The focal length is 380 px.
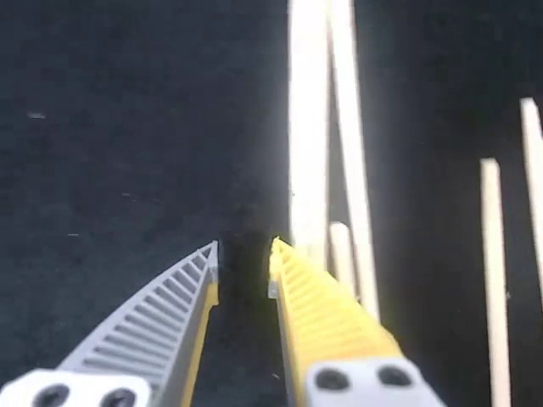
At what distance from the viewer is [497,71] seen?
5.63 inches

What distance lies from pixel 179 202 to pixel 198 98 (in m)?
0.04

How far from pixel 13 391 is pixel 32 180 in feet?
0.30

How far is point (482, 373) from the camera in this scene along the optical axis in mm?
145

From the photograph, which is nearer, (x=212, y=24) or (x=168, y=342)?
(x=168, y=342)

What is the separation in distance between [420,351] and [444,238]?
4.3 cm

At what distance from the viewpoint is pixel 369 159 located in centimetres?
14.2

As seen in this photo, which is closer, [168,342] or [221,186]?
[168,342]

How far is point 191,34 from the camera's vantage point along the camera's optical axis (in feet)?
0.46

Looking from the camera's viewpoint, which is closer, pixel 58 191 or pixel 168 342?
pixel 168 342

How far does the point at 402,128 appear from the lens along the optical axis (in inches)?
5.62

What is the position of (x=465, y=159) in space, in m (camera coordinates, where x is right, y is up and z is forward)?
(0.072, 0.016, 0.143)

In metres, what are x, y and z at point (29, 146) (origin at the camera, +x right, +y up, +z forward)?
(-0.087, 0.020, 0.138)

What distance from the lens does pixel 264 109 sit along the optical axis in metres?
0.14

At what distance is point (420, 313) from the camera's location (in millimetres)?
144

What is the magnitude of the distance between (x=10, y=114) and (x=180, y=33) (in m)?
0.07

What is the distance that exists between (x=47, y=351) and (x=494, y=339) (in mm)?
166

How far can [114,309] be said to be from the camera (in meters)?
0.14

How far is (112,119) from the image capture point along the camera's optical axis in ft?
0.46

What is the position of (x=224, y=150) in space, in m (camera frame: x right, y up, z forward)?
(-0.017, 0.019, 0.141)

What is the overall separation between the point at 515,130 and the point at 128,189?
14.5cm
